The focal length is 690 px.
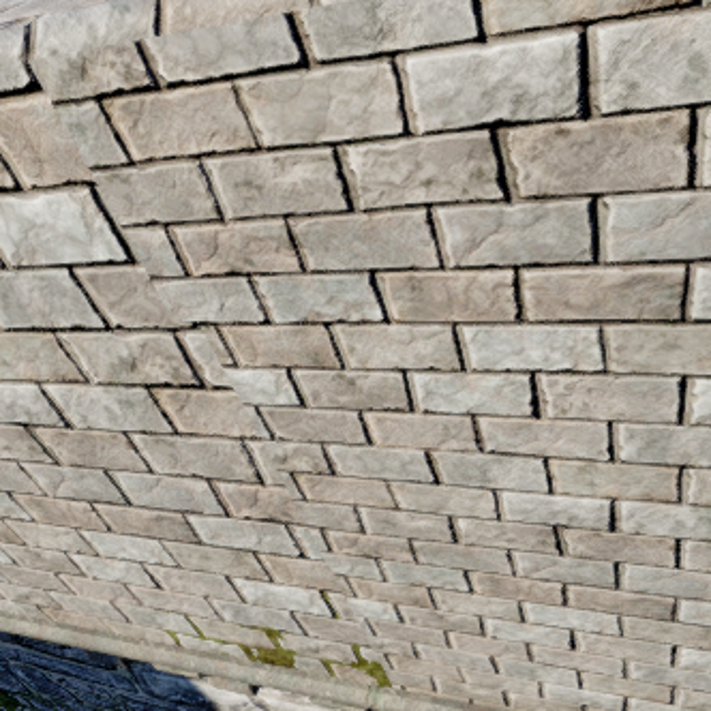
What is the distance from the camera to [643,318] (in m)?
1.17

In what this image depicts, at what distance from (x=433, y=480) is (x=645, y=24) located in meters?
1.13

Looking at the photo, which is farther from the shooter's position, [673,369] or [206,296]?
[206,296]

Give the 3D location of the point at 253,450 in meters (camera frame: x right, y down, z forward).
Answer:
(-0.27, 0.26, 1.87)

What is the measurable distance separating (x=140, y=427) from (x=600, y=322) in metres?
1.33

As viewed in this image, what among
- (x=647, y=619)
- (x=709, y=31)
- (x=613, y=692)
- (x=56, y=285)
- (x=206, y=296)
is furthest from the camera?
(x=613, y=692)

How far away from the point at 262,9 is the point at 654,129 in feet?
2.01

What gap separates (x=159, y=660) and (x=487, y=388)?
8.15 ft

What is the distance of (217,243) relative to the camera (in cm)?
141

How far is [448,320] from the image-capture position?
4.38 ft

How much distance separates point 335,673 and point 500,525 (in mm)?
1426

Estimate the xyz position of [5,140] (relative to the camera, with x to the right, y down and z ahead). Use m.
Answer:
(-0.68, -0.42, 1.42)

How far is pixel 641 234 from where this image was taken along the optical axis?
1074 mm

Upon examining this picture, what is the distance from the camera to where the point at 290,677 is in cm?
288

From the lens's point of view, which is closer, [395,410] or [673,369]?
[673,369]

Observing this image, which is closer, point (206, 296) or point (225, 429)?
point (206, 296)

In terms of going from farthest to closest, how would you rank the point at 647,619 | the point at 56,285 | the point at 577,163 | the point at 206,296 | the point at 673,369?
the point at 647,619 → the point at 56,285 → the point at 206,296 → the point at 673,369 → the point at 577,163

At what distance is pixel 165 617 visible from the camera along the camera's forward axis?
2.95 meters

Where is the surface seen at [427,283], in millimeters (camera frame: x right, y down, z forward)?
(141, -135, 1293)

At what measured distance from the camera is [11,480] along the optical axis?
8.23 ft

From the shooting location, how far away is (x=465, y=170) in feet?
3.64

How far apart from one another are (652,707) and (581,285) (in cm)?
167

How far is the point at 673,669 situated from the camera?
1.92 metres
